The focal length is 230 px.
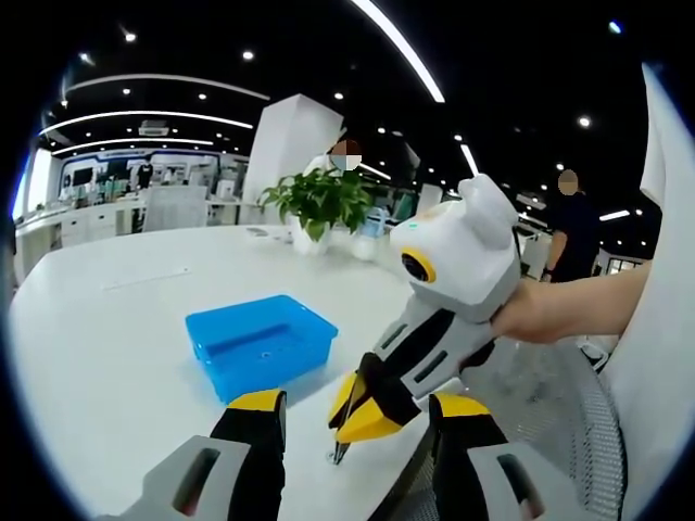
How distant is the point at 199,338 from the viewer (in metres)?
0.239

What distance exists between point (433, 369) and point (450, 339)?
2.2cm

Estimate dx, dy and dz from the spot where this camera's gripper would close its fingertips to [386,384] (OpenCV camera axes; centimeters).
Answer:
(1.4, 0.9, 2.7)

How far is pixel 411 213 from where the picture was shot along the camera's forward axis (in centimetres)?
190.5

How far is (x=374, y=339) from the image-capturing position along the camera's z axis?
39.1cm

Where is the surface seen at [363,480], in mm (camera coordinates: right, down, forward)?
(3, 178, 151)

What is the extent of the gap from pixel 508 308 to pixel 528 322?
0.022 m

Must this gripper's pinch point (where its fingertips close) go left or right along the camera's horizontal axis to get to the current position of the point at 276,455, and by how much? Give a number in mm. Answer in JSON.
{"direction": "left", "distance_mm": 34}

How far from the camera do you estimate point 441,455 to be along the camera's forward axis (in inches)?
2.50

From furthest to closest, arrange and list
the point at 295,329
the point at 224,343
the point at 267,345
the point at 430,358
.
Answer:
the point at 295,329, the point at 267,345, the point at 224,343, the point at 430,358

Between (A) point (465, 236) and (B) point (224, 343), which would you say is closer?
(A) point (465, 236)

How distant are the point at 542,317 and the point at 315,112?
3.762m

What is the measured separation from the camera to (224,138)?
3.688 metres

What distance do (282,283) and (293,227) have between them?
375 millimetres

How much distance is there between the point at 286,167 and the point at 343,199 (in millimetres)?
2648

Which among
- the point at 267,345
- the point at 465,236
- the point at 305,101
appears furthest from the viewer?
the point at 305,101

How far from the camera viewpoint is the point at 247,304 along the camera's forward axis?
29.5 cm

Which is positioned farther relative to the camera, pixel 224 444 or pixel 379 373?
pixel 379 373

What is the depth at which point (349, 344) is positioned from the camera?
0.359m

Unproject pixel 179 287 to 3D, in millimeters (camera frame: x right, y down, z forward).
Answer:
(-379, 7, 373)

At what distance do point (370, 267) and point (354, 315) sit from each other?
0.387m

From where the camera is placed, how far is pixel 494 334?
126 millimetres

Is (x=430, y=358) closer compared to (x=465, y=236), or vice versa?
(x=465, y=236)

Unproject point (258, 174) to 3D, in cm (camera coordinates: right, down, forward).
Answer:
(-152.7, -166.4, 294.5)

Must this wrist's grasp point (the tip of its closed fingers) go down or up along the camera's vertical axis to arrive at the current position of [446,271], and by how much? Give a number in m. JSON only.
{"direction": "up", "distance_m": 0.065}

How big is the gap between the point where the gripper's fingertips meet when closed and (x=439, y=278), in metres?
0.076

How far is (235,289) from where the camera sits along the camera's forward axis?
0.435 m
